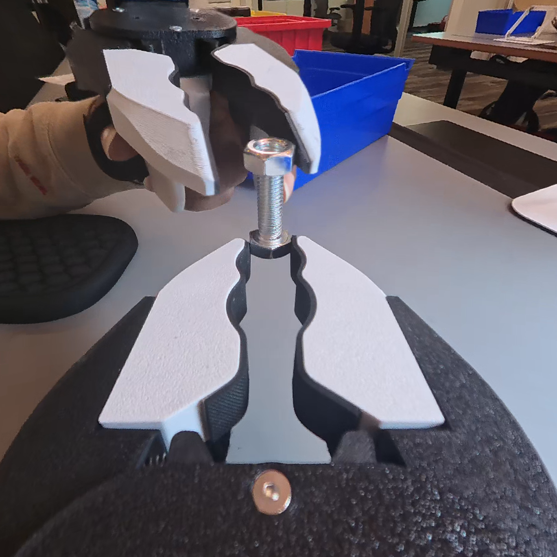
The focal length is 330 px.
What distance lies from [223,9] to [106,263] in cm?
96.7

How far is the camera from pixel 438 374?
74 mm

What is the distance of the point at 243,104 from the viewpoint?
14.5cm

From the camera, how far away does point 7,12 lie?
90.5cm

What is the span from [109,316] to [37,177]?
0.140m

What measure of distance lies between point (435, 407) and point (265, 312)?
0.182 m

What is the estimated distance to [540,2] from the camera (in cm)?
151.8

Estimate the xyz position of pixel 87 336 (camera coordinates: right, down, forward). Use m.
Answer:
(-0.136, 0.040, 0.230)

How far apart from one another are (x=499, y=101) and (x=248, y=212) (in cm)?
228.5

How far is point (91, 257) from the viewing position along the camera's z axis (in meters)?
0.264

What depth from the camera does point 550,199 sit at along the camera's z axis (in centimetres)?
35.4

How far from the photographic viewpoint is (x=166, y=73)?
0.125 m

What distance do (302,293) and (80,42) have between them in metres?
0.150

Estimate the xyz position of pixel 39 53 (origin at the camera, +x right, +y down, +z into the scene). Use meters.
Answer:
(-0.743, -0.698, 0.957)

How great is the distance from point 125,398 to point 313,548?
4.4cm

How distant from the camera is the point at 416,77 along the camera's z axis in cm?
412.3

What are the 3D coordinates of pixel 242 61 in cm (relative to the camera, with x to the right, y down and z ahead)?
(-1.7, -9.9, 14.3)

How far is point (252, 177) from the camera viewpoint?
0.406 m
